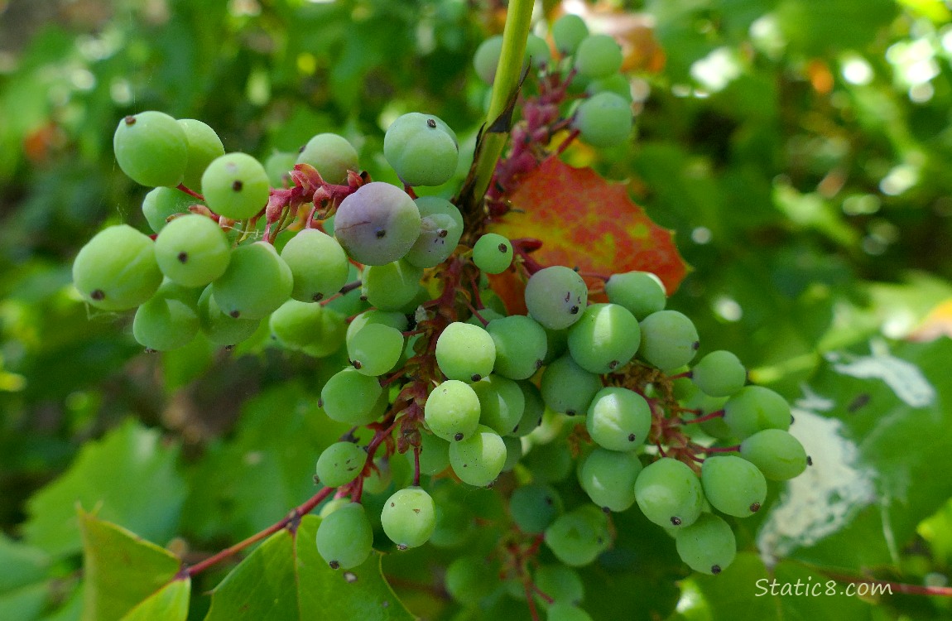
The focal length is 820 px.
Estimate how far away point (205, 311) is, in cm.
9.2
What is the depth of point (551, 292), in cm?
9.8
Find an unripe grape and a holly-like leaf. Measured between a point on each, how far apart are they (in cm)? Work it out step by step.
Unripe grape: pixel (115, 270), depth ~ 8.2 cm
Holly-like leaf: pixel (588, 226), depth ~ 11.9 cm
Gap across the image ~ 5.3 cm
Depth gap = 11.9 - 8.2 = 3.7 cm
Straight-line distance = sqrt(gap across the image**2 + depth gap**2) = sqrt(5.3**2 + 3.7**2) = 6.5 cm
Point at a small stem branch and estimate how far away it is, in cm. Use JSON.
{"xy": [259, 536], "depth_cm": 11.9}
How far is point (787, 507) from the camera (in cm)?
12.9
